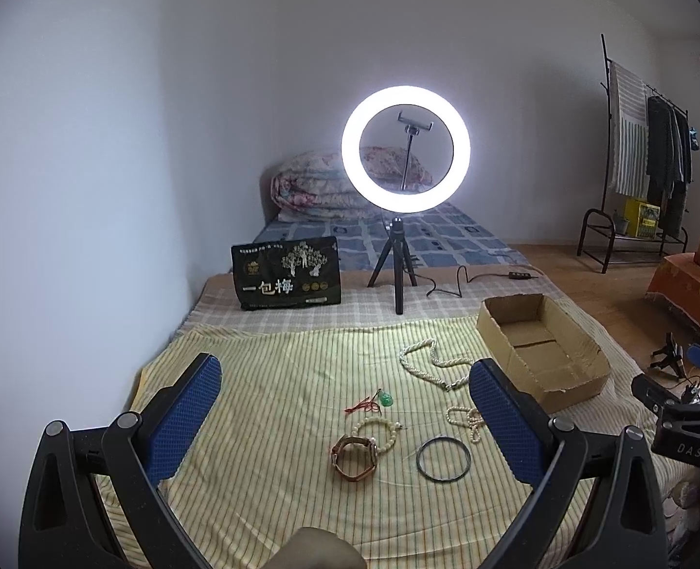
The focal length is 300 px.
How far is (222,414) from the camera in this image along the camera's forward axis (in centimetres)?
38.8

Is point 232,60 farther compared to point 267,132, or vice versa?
point 267,132

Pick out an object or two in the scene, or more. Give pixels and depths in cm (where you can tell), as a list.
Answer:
- black printed bag (288, 273): 64.6 cm
- bead bracelet (382, 432)
- tripod (403, 150)
- yellow striped cloth (263, 403): 41.3 cm
- green pendant (387, 399): 42.4 cm
- long pearl necklace (431, 365)

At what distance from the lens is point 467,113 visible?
5.097ft

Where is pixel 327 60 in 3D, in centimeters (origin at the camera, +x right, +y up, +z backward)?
(-12.5, 130.9, -139.4)

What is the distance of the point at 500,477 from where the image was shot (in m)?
0.285

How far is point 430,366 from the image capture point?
1.596ft

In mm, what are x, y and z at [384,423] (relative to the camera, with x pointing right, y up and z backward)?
(49, -195, -387)

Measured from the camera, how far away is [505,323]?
563 millimetres

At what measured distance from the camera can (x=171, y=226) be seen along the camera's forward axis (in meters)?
0.564

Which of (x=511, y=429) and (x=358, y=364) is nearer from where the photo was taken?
(x=511, y=429)

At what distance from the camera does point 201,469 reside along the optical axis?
29.8 centimetres

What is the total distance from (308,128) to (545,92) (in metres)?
1.669

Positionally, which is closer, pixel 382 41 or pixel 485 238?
pixel 485 238

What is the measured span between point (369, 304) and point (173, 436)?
616 mm

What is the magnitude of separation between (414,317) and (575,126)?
7.079ft

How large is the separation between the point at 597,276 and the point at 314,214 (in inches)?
70.95

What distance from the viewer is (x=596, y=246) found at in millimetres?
1862
